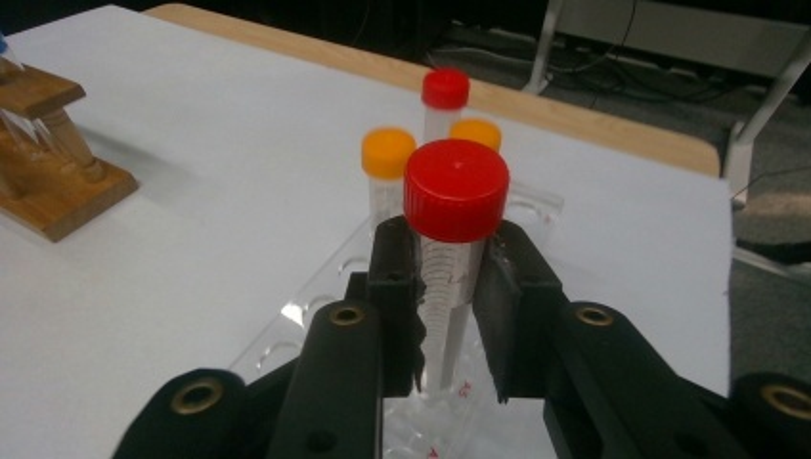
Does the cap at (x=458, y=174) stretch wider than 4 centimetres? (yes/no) No
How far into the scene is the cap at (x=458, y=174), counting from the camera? 6.7 centimetres
